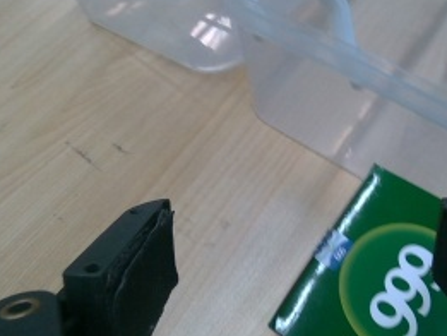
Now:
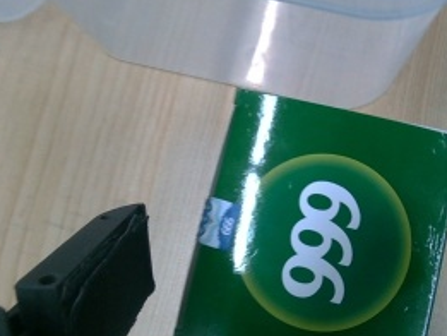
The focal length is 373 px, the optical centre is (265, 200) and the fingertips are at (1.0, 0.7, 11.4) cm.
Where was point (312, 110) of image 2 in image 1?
[424, 195]
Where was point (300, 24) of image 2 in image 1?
[423, 139]
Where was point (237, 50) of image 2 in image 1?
[359, 145]
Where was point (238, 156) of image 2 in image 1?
[361, 207]
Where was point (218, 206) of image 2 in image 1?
[336, 237]
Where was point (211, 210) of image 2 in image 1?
[330, 238]
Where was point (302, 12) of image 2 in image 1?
[426, 128]
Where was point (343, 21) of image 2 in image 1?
out of view
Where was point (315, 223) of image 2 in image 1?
[407, 274]
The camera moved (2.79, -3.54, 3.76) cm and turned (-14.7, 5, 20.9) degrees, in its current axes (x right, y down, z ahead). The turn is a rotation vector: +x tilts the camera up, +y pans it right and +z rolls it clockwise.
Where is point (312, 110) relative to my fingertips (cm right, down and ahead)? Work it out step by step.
Same point in image 1: (424, 195)
Lens distortion: small
Without the rotation = (424, 195) rotated by (14.7, -5, -20.9) degrees = (365, 48)
Parallax in y = 48 - 110 = -62 px
Pixels from centre = 48 - 200 = -152 px
Depth = (focal length * move down - pixels from centre * move ahead) / parallax = (373 * (-3.54) - (-152) * 3.76) / (-62) = (-1320.42 - (-571.52)) / (-62) = -748.9 / (-62) = 12.1 cm
Right of the camera = (x - centre x) * depth / focal length = (312 - 265) * 12.1 / 373 = 1.5 cm
Down from the camera = (y - centre y) * depth / focal length = (110 - 200) * 12.1 / 373 = -2.9 cm
Offset = (right, down, depth) - fingertips = (1.5, -2.9, 12.1) - (1.0, 0.7, 11.4) = (0.5, -3.6, 0.7) cm
Between the fingers? no
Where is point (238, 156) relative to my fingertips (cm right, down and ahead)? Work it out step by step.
Same point in image 1: (361, 207)
Lens distortion: small
Without the rotation = (361, 207) rotated by (14.7, -5, -20.9) degrees = (309, 82)
Parallax in y = 82 - 156 = -74 px
Pixels from centre = 82 - 200 = -118 px
Depth = (focal length * move down - pixels from centre * move ahead) / parallax = (373 * (-3.54) - (-118) * 3.76) / (-74) = (-1320.42 - (-443.68)) / (-74) = -876.74 / (-74) = 11.8 cm
Right of the camera = (x - centre x) * depth / focal length = (238 - 265) * 11.8 / 373 = -0.9 cm
Down from the camera = (y - centre y) * depth / focal length = (156 - 200) * 11.8 / 373 = -1.4 cm
Offset = (right, down, depth) - fingertips = (-0.9, -1.4, 11.8) - (1.0, 0.7, 11.4) = (-1.9, -2.1, 0.4) cm
Between the fingers? no
